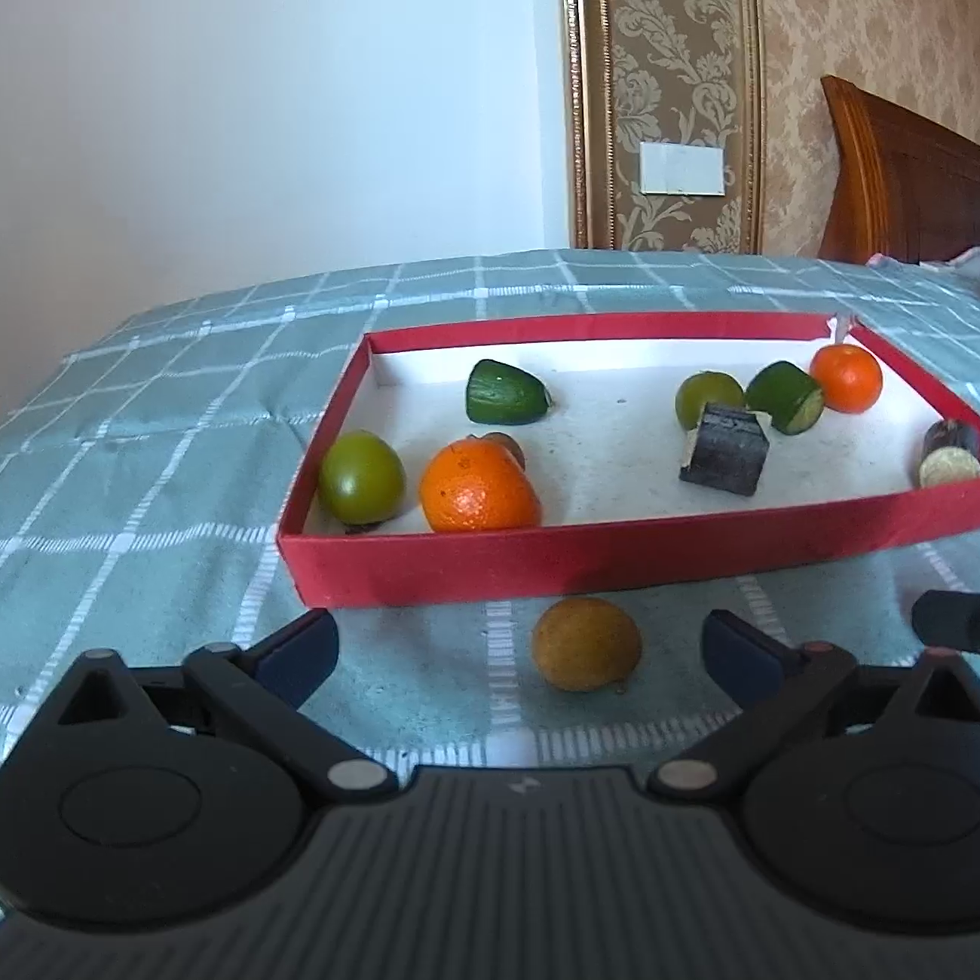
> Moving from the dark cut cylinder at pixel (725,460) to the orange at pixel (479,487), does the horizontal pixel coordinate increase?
no
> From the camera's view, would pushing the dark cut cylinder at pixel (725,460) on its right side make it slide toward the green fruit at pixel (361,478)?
yes
